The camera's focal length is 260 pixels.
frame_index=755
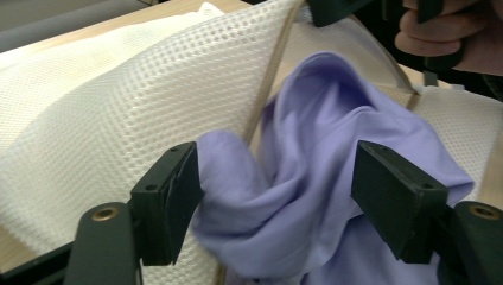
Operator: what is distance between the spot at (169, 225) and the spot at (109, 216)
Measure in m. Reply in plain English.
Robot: Best guess: 0.015 meters.
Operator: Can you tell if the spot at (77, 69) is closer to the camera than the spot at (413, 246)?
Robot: No.
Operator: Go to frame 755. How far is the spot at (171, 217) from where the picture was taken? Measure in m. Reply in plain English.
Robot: Roughly 0.071 meters.
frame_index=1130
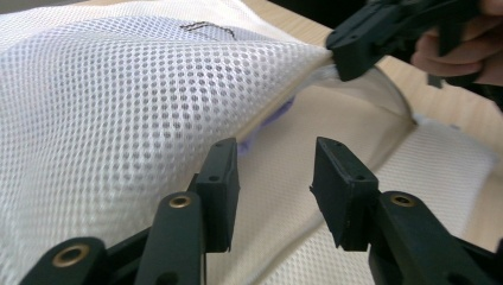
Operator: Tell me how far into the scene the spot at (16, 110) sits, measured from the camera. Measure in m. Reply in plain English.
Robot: Looks like 0.148 meters.
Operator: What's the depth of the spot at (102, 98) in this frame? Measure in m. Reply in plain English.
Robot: Somewhere near 0.123 meters.
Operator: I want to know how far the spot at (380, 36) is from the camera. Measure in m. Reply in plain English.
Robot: 0.140 meters, roughly.
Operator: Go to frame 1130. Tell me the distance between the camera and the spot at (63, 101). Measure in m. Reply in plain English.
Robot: Roughly 0.135 meters.
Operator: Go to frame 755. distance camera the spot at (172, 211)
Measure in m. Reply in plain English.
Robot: It's roughly 0.072 meters from the lens.
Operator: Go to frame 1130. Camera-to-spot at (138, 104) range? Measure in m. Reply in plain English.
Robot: Approximately 0.112 meters.
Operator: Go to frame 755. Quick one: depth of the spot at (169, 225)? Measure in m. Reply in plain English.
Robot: It's roughly 0.069 meters from the lens.
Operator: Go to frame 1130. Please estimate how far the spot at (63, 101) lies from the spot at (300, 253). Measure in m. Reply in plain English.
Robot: Looks like 0.172 meters.
